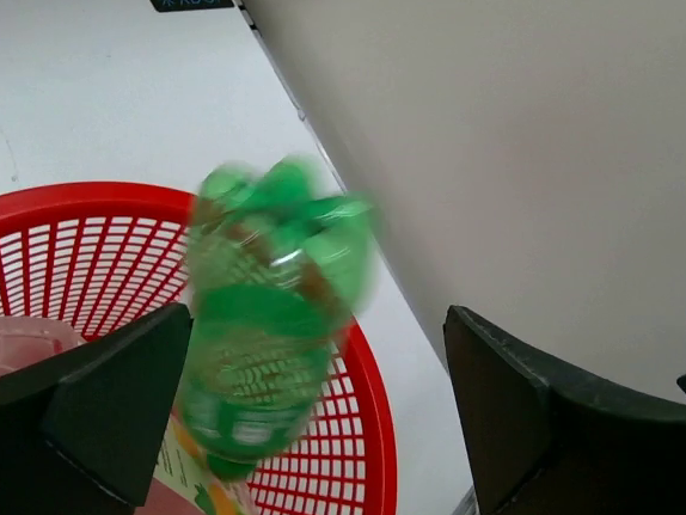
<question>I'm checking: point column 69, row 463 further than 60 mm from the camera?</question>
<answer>yes</answer>
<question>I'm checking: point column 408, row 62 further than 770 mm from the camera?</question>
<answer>no</answer>
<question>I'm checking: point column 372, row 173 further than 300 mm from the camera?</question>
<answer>yes</answer>
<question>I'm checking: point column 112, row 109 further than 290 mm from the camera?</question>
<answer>yes</answer>
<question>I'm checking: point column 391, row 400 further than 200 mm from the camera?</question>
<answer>yes</answer>
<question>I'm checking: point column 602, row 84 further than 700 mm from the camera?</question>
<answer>no</answer>
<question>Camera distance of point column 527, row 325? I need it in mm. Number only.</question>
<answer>569</answer>
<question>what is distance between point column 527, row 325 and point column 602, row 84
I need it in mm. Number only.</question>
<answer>279</answer>
